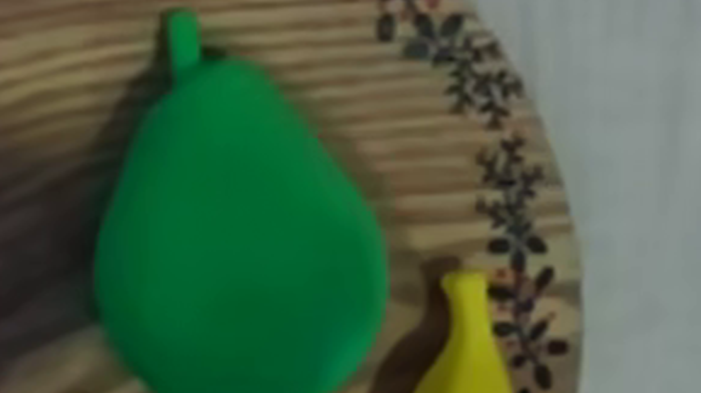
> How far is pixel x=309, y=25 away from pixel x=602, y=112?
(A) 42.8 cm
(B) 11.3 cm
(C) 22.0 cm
(B) 11.3 cm
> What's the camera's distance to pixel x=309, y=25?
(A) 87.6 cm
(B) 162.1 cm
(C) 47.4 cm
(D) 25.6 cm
(D) 25.6 cm
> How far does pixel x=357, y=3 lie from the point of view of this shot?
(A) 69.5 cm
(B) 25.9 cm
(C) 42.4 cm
(B) 25.9 cm
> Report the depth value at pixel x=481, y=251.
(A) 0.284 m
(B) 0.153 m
(A) 0.284 m
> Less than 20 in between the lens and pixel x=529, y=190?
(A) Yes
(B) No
(A) Yes
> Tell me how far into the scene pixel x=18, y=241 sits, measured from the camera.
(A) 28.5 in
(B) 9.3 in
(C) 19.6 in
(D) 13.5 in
(B) 9.3 in
